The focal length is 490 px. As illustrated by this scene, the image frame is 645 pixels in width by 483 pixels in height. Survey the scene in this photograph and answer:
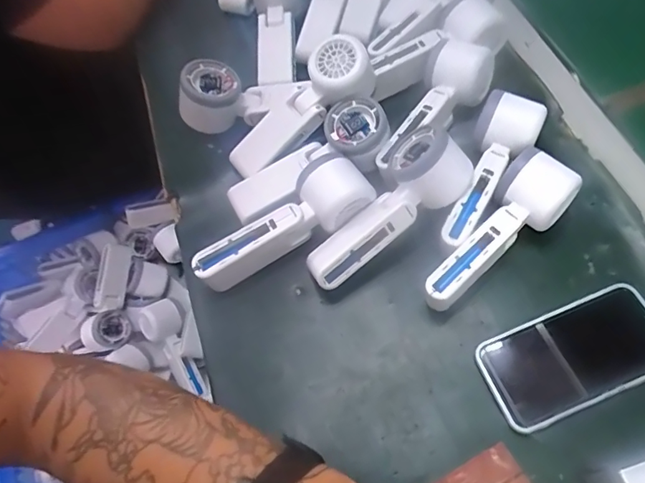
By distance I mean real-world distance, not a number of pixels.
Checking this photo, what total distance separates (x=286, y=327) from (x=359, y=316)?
65 mm

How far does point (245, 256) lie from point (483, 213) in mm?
205

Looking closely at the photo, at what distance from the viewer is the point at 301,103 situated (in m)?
0.46

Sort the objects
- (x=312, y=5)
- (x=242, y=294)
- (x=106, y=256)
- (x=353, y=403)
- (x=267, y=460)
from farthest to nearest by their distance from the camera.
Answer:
1. (x=106, y=256)
2. (x=312, y=5)
3. (x=242, y=294)
4. (x=353, y=403)
5. (x=267, y=460)

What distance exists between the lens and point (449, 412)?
1.227ft

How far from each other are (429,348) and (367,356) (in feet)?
0.17

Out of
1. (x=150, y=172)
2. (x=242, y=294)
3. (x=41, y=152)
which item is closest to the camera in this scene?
(x=242, y=294)

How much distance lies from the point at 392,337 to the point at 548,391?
0.13m

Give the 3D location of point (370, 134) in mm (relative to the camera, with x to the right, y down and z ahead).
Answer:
(44, -96, 439)

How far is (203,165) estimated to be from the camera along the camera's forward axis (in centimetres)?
52.0

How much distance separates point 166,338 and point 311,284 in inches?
15.88

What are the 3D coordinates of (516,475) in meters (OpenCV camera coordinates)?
(0.128, 0.155, 0.314)

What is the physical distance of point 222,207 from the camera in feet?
1.58

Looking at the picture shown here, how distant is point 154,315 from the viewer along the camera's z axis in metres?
0.76

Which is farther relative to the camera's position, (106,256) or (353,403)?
(106,256)

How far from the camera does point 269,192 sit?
0.46m

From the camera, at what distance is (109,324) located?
75.2 cm

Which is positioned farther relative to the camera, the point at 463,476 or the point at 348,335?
the point at 348,335

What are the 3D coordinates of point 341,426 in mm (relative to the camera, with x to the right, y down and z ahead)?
(15, 145, 383)

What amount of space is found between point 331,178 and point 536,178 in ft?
0.57

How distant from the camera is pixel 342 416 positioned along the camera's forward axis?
38.6 cm

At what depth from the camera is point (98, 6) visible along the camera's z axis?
0.58 m

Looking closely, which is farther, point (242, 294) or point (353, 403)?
point (242, 294)
